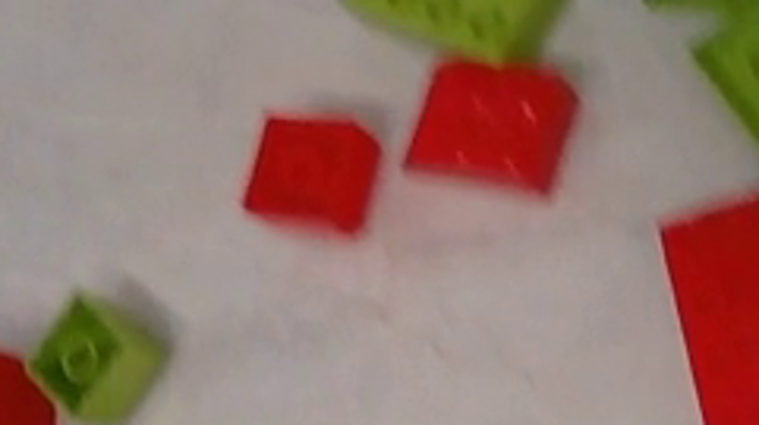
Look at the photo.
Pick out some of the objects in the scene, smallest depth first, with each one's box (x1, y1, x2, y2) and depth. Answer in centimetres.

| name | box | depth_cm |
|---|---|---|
| red toy brick | [406, 60, 579, 195] | 33.9 |
| red toy brick | [243, 116, 381, 236] | 36.2 |

